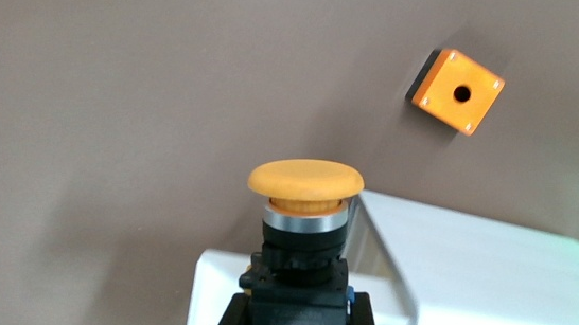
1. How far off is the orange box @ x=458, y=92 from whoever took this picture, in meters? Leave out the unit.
0.484
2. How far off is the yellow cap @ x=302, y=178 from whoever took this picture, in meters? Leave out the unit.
0.139
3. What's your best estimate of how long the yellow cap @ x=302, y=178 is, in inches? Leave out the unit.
1.5
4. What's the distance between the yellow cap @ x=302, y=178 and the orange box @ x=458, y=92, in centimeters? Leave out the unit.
39.2
